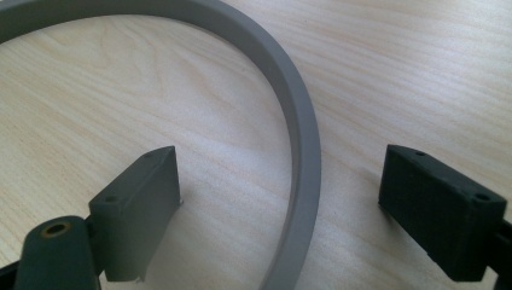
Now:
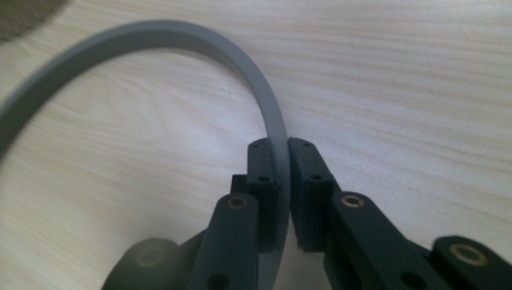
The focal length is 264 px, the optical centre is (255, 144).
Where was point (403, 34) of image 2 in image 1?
[431, 65]
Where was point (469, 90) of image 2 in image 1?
[491, 129]
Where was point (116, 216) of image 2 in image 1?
[59, 162]
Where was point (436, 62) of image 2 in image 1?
[460, 97]
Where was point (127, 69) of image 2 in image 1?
[136, 19]
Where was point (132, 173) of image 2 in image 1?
[100, 119]
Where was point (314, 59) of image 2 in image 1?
[339, 63]
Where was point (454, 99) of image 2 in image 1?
[476, 135]
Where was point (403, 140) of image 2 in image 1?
hidden
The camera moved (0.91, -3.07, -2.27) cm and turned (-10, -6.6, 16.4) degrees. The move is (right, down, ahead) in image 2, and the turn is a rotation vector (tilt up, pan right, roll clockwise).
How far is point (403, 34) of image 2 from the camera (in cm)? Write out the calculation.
Match in image 1: (431, 65)
Lens distortion: small
Corrected for the turn = (431, 65) rotated by (10, 6.6, -16.4) degrees = (455, -60)
Parallax in y = -60 - 34 = -94 px
Pixels from centre = -60 - 144 = -204 px
Depth = (focal length × move down - pixels from centre × move ahead) / parallax = (264 × (-3.07) - (-204) × (-2.27)) / (-94) = (-810.48 - 463.08) / (-94) = -1273.56 / (-94) = 13.5 cm
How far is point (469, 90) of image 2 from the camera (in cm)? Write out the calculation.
Match in image 1: (491, 129)
Lens distortion: small
Corrected for the turn = (491, 129) rotated by (10, 6.6, -16.4) degrees = (543, -6)
Parallax in y = -6 - 90 = -96 px
Pixels from centre = -6 - 144 = -150 px
Depth = (focal length × move down - pixels from centre × move ahead) / parallax = (264 × (-3.07) - (-150) × (-2.27)) / (-96) = (-810.48 - 340.5) / (-96) = -1150.98 / (-96) = 12.0 cm
